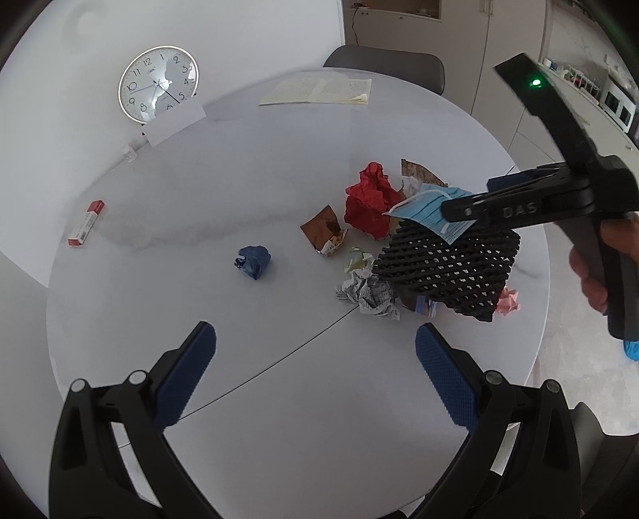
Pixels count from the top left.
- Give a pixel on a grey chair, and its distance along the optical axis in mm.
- (387,65), 672 millimeters
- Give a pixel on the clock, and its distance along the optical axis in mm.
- (157,83), 467 millimeters
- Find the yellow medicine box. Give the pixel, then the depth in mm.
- No yellow medicine box in view, so I can't say.
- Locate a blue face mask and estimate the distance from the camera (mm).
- (431,208), 223 millimeters
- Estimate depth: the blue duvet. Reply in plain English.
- I don't see any blue duvet in this image.
